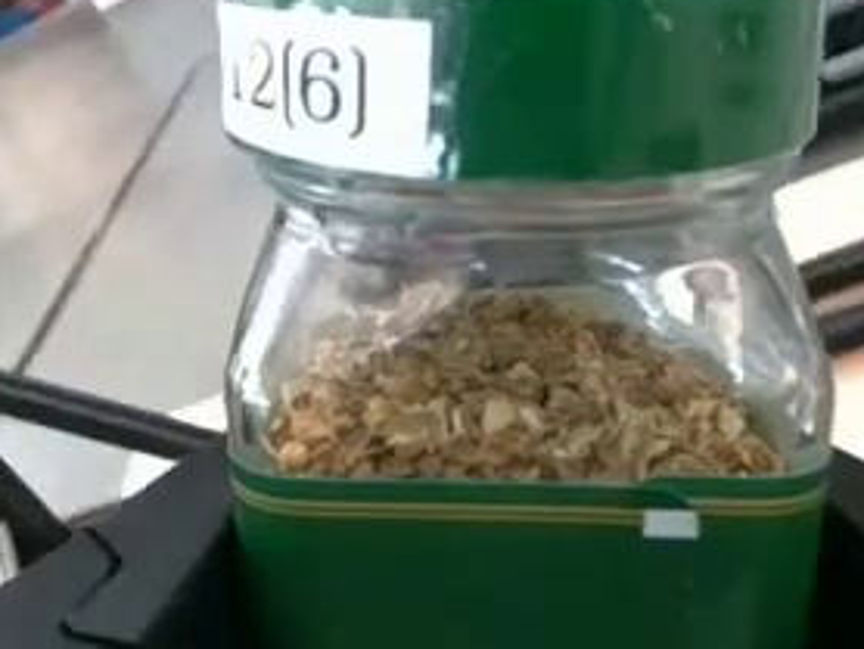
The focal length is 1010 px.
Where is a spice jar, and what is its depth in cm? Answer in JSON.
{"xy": [526, 358], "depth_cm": 6.6}
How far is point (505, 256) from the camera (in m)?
0.07
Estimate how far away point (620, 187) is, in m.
0.06
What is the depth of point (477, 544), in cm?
6.7
